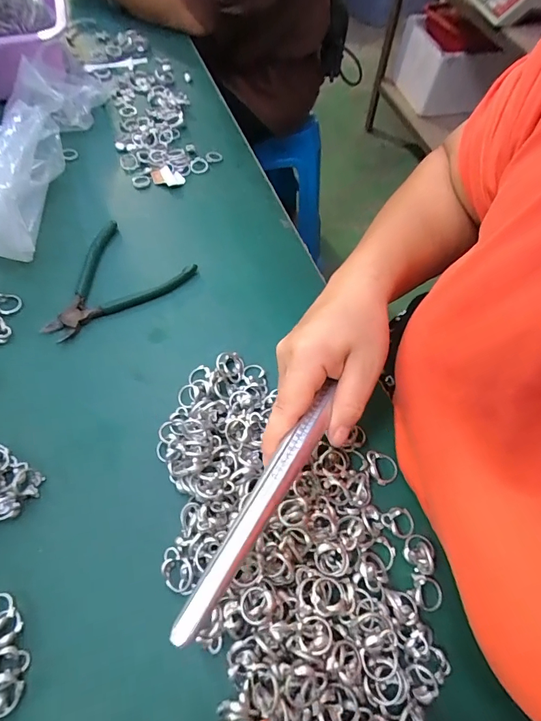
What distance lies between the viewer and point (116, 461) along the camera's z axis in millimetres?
320

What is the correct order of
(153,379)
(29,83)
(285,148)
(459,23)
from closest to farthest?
(153,379) < (29,83) < (285,148) < (459,23)

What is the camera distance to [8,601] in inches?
10.63

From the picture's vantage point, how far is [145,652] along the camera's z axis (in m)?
0.264

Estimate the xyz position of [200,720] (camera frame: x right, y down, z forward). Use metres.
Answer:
(-0.042, 0.216, 0.243)

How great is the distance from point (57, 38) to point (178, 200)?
9.98 inches

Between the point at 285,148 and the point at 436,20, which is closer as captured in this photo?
the point at 285,148

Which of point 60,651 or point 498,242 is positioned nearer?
point 498,242

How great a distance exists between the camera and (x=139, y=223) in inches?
18.15

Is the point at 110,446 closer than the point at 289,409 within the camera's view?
No

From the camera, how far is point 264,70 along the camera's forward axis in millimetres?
761

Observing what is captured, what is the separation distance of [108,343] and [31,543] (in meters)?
0.170

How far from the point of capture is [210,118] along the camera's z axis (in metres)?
0.557

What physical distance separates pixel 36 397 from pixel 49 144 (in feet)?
1.045

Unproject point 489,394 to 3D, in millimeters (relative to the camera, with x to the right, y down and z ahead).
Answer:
(112, 17, 207)

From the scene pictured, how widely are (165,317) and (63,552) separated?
0.706ft

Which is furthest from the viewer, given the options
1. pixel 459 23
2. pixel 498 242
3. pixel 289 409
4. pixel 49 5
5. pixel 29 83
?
pixel 459 23

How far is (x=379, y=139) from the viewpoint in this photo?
152.8 centimetres

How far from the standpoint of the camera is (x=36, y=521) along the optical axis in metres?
0.297

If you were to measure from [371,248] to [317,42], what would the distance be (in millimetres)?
740

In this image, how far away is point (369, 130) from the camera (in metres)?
1.542

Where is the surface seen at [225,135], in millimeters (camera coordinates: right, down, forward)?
(-59, -297, 535)

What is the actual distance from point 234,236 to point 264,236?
33mm
